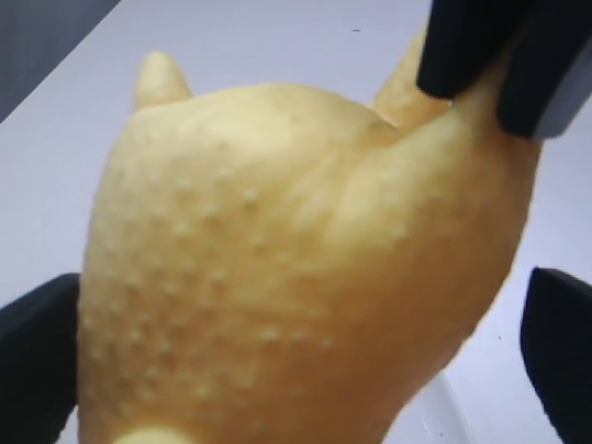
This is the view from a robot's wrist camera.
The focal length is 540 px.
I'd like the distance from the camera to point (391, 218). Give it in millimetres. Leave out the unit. 70
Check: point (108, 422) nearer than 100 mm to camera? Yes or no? Yes.
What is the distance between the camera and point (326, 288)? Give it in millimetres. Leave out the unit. 70
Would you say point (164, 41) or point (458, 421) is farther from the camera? point (164, 41)
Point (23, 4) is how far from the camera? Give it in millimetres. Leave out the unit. 650
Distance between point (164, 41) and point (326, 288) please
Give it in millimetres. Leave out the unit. 508
